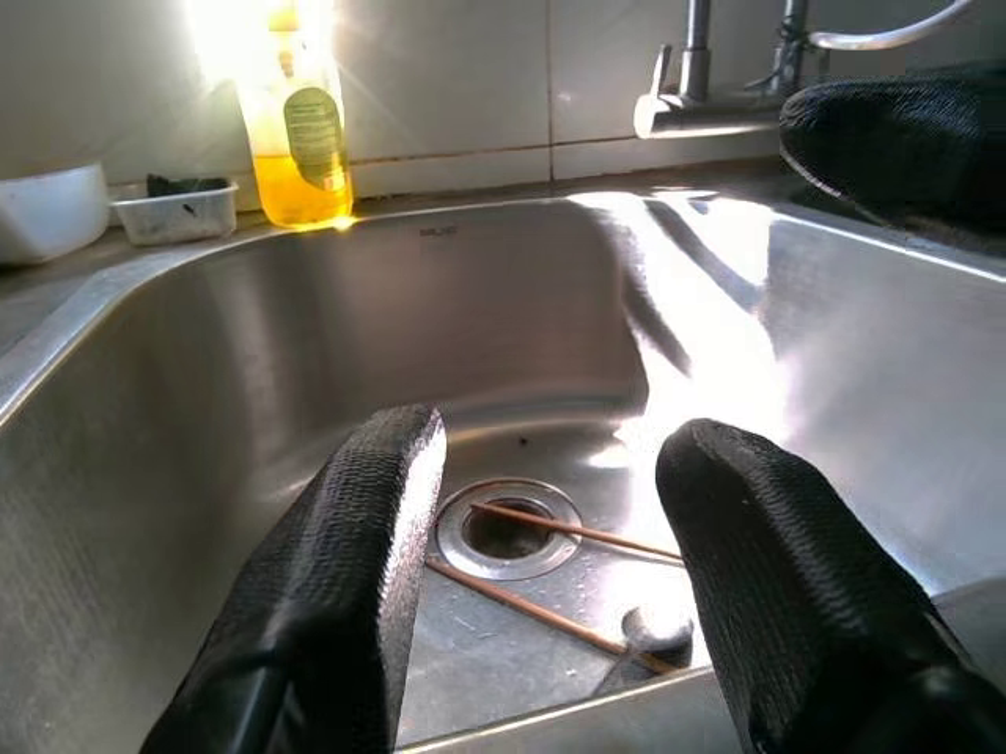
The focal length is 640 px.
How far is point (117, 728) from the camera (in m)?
0.230
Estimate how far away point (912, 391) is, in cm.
35.8
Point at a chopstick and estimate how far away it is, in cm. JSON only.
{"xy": [543, 522], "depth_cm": 46.8}
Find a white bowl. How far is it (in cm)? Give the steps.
Location: (54, 212)
Edges: (43, 174), (58, 255)
Span in pixels = √((58 − 43)² + (255 − 174)²) = 82 px
True span ≈ 5.1 cm
Distance from the camera = focal length × true span / span in pixels = 640 × 5.1 / 82 = 39.8 cm
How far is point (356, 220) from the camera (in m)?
0.495
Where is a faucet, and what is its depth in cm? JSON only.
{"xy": [671, 110], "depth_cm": 46.9}
